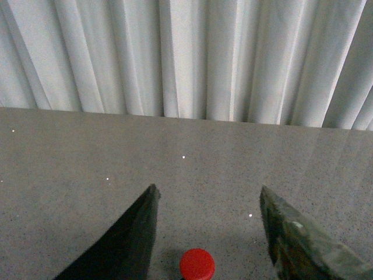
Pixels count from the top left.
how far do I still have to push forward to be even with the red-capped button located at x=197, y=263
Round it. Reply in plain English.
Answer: Only counting the approach direction, the red-capped button located at x=197, y=263 is forward of the fingertip plane by 7 cm.
